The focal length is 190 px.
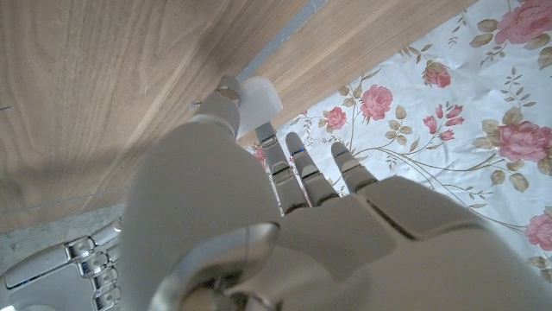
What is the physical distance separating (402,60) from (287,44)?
272mm

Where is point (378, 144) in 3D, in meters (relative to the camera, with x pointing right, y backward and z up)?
(0.231, -0.416, 0.030)

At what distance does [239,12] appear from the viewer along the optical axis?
162mm

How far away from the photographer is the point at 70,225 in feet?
1.93

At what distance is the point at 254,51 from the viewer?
0.702 feet

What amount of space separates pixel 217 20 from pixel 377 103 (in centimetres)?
35.5

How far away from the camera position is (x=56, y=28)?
12.4cm

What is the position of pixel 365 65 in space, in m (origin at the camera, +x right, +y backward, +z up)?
(0.177, -0.363, 0.164)

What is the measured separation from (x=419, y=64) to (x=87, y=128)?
0.52m

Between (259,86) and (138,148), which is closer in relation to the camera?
(259,86)

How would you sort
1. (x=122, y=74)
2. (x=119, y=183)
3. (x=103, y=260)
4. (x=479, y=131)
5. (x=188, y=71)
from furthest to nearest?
(x=119, y=183) > (x=479, y=131) > (x=103, y=260) > (x=188, y=71) > (x=122, y=74)

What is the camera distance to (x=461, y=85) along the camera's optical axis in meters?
0.32

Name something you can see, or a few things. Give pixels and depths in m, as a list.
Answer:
- small white rounded plastic shell (258, 98): 0.135 m

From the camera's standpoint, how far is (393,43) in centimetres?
32.4

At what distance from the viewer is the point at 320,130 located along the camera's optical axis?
49.4 cm

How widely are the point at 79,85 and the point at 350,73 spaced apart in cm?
39.6

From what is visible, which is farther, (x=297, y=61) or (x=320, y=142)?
(x=320, y=142)

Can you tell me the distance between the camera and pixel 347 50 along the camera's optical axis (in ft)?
0.95
